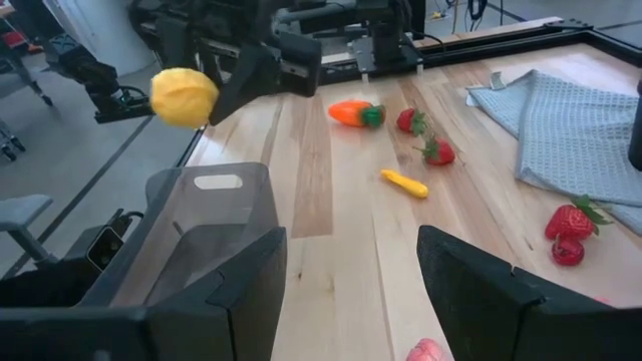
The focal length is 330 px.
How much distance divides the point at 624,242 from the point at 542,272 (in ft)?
0.268

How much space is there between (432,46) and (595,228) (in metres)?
0.510

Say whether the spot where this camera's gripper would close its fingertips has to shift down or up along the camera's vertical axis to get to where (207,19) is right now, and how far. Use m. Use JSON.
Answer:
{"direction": "up", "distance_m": 0.165}

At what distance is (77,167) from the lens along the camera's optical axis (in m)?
2.446

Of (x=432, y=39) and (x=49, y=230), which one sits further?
(x=49, y=230)

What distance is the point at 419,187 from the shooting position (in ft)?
1.200

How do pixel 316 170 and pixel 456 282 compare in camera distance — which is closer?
pixel 456 282

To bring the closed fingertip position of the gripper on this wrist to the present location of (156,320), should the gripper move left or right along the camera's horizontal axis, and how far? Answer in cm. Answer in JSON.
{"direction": "left", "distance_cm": 3.0}

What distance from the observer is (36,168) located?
8.357ft

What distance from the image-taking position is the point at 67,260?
12.37 inches

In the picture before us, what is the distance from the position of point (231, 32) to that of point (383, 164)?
238 mm

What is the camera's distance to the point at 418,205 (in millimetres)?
361

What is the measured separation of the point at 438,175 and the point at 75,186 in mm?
2613

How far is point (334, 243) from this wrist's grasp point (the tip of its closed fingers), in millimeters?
234

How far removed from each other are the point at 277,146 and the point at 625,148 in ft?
1.434

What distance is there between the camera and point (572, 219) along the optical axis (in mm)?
281

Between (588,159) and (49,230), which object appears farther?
(49,230)

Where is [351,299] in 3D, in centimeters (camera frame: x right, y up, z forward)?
(2.6, -10.3, 28.6)

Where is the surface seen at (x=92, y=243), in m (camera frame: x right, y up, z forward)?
(-0.233, -0.062, 0.329)

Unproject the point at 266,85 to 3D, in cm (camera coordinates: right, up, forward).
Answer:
(-5.3, 9.2, 31.1)

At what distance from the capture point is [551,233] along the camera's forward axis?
0.293 m

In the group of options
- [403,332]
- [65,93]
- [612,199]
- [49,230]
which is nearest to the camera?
[403,332]

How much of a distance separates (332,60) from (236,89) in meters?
0.491

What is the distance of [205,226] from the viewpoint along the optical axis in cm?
38.9

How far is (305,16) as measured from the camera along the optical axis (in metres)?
0.924

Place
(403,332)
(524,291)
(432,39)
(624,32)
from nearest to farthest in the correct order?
(524,291), (403,332), (432,39), (624,32)

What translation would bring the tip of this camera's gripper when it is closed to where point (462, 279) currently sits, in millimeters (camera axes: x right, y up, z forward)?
(23, -5, -32)
